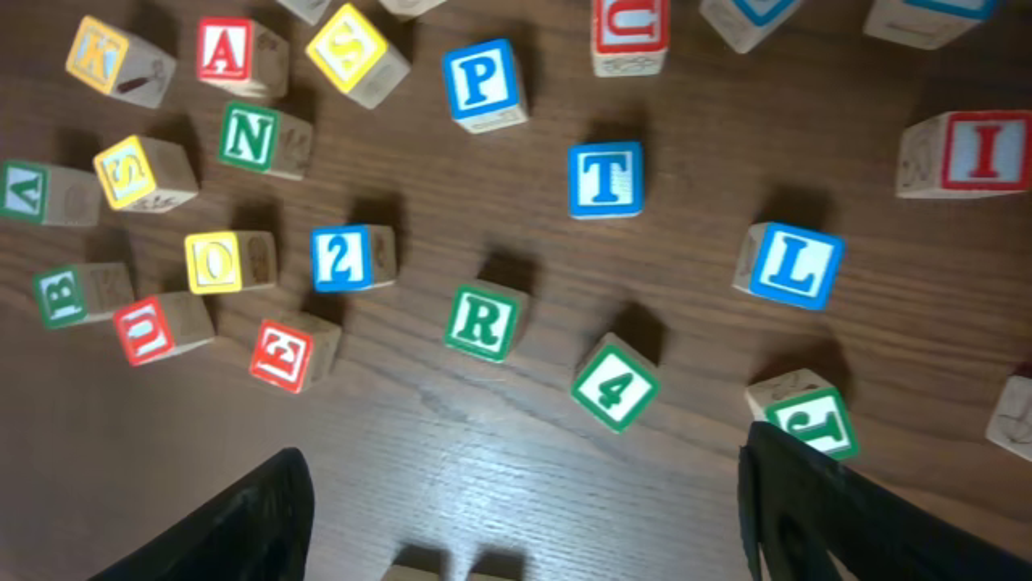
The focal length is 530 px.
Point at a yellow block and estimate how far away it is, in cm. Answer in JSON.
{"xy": [345, 49], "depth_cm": 23.7}
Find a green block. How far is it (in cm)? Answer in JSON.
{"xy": [249, 121], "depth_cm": 25.0}
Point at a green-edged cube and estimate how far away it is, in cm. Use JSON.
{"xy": [618, 376], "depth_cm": 22.7}
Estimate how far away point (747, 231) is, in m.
0.240
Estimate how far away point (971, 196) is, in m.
0.212
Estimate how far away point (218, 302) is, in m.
0.296
